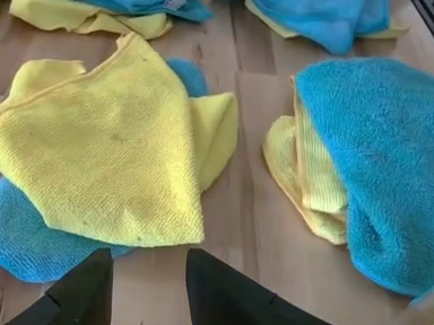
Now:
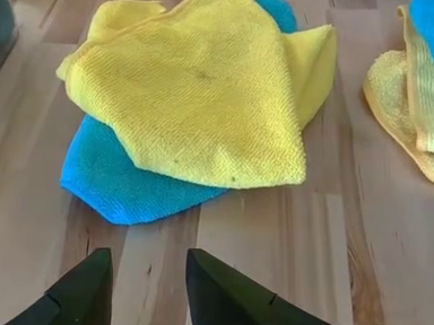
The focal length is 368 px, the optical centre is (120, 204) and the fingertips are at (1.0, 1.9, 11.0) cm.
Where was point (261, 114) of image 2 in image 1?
[167, 176]
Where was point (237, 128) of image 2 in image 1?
[144, 190]
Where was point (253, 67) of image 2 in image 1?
[162, 130]
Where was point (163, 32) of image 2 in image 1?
[79, 94]
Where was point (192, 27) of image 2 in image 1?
[108, 90]
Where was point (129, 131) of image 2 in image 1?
[38, 194]
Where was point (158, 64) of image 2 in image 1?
[73, 127]
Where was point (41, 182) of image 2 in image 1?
out of view
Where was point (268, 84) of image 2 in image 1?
[174, 147]
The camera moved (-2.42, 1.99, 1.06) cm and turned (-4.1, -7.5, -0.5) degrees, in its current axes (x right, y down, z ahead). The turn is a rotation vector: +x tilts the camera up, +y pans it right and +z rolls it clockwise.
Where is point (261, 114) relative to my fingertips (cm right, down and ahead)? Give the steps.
Same point in image 1: (167, 176)
Lens distortion: small
Corrected for the turn = (167, 176) rotated by (4.1, 7.5, 0.5) degrees = (218, 149)
Parallax in x = 218 - 261 = -43 px
Pixels from centre = 218 - 120 = 98 px
Depth = (focal length * move right - pixels from centre * move ahead) / parallax = (368 * (-2.42) - 98 * 1.06) / (-43) = (-890.56 - 103.88) / (-43) = -994.44 / (-43) = 23.1 cm
Right of the camera = (x - centre x) * depth / focal length = (261 - 120) * 23.1 / 368 = 8.9 cm
Down from the camera = (y - centre y) * depth / focal length = (114 - 204) * 23.1 / 368 = -5.6 cm
Offset = (right, down, depth) - fingertips = (8.9, -5.6, 23.1) - (1.0, 1.9, 11.0) = (7.9, -7.5, 12.1) cm
Between the fingers? no
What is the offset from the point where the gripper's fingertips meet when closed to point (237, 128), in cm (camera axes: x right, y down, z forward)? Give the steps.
Same point in image 1: (144, 190)
Lens distortion: small
Corrected for the turn = (144, 190) rotated by (4.1, 7.5, 0.5) degrees = (194, 163)
Parallax in x = 194 - 237 = -43 px
Pixels from centre = 194 - 120 = 74 px
Depth = (focal length * move right - pixels from centre * move ahead) / parallax = (368 * (-2.42) - 74 * 1.06) / (-43) = (-890.56 - 78.44) / (-43) = -969 / (-43) = 22.5 cm
Right of the camera = (x - centre x) * depth / focal length = (237 - 120) * 22.5 / 368 = 7.2 cm
Down from the camera = (y - centre y) * depth / focal length = (128 - 204) * 22.5 / 368 = -4.6 cm
Offset = (right, down, depth) - fingertips = (7.2, -4.6, 22.5) - (1.0, 1.9, 11.0) = (6.2, -6.5, 11.5) cm
Between the fingers? no
